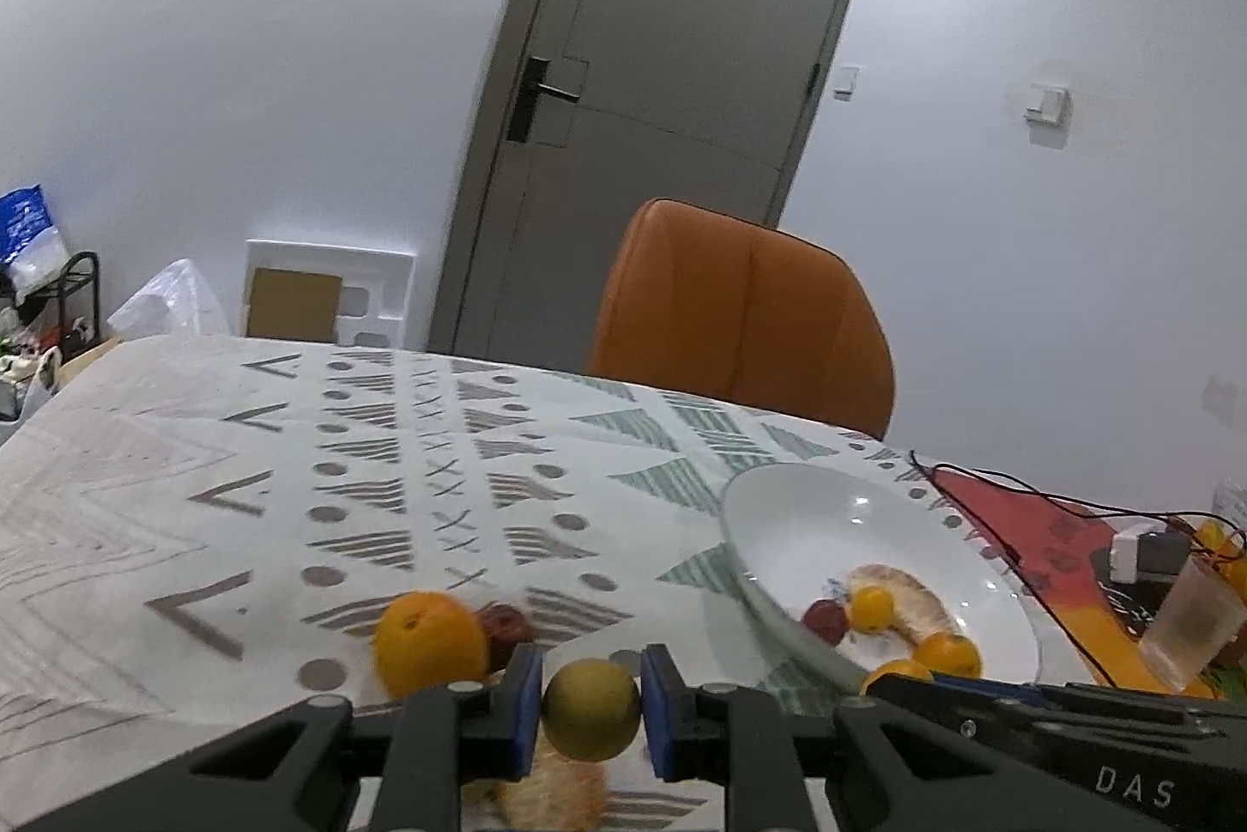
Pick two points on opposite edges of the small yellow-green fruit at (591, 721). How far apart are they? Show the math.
True size ≈ 2.3 cm
Endpoints: (591, 658), (591, 762)
Size in pixels = 762 - 658 = 104 px
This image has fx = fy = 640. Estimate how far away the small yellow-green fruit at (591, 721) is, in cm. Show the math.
Depth = focal length * true size / size in pixels = 640 * 2.3 / 104 = 14.2 cm
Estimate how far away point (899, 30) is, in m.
1.128
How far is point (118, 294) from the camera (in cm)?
132.7
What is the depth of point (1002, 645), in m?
0.308
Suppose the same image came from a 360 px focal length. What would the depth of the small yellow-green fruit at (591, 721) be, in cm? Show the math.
Depth = focal length * true size / size in pixels = 360 * 2.3 / 104 = 8.0 cm
